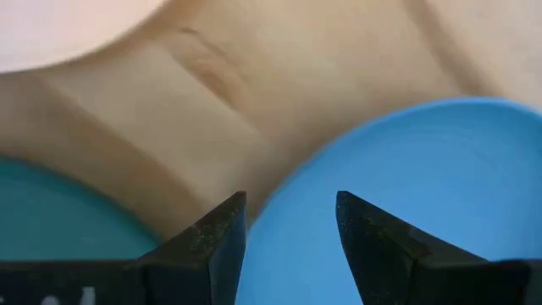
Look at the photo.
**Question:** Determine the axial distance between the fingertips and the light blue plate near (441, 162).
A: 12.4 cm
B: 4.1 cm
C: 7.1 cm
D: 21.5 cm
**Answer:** B

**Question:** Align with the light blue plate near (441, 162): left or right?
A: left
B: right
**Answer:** B

